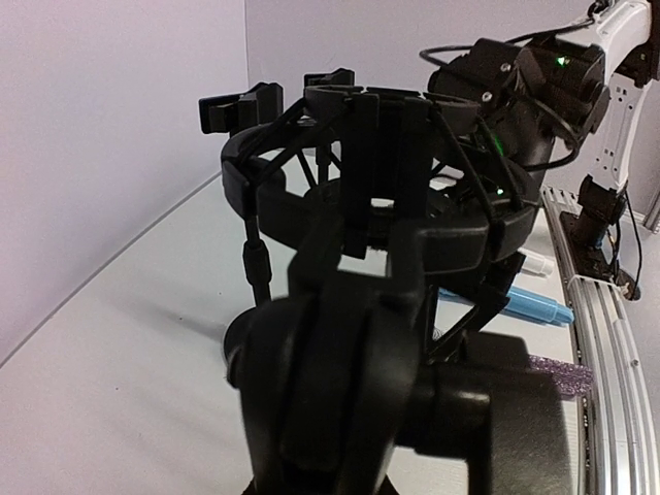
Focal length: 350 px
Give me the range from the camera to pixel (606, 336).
Around 370 mm.
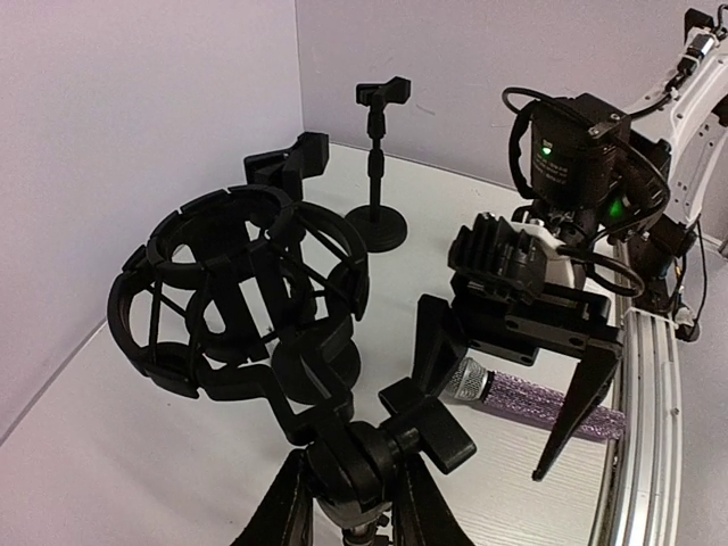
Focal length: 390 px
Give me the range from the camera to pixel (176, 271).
Around 106 mm.
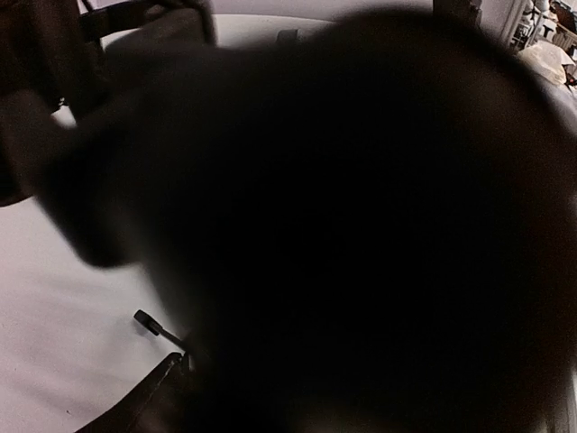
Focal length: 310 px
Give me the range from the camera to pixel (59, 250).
Around 218 mm.
